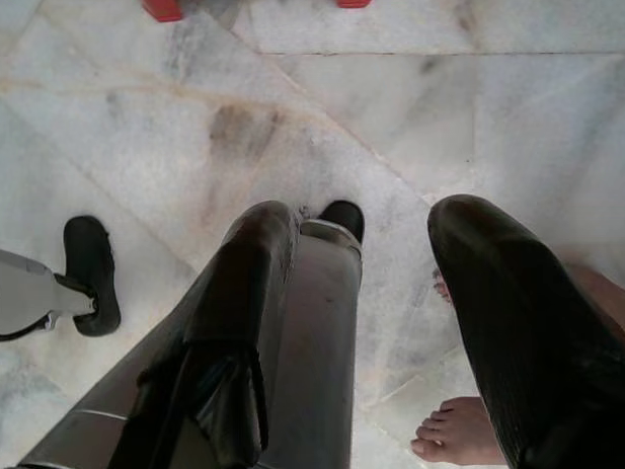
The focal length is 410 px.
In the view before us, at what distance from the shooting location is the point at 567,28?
583mm

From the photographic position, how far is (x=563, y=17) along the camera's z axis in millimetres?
581

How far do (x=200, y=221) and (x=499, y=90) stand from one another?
490 millimetres

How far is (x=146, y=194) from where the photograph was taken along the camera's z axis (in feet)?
2.12

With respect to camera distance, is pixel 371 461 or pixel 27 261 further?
pixel 371 461

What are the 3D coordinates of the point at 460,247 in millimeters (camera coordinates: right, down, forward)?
(31, 3, 86)

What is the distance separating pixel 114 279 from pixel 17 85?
0.34 m

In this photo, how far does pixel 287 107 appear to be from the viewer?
61.7 centimetres

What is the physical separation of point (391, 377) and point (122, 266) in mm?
468

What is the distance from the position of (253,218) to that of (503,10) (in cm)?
64.5

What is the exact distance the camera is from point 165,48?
2.014 ft

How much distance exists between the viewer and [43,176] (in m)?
0.65

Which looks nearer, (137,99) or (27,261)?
(27,261)

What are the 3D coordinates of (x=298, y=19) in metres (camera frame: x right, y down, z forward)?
(-0.021, -0.314, 0.597)

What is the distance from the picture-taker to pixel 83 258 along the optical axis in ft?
2.09

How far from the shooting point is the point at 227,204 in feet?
2.11

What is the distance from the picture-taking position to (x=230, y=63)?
613 mm

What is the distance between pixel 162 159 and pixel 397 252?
1.284 feet

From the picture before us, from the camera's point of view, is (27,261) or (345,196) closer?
(27,261)

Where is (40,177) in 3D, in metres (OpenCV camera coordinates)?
(-0.435, -0.091, 0.650)

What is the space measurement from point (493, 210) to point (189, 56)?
2.061 feet
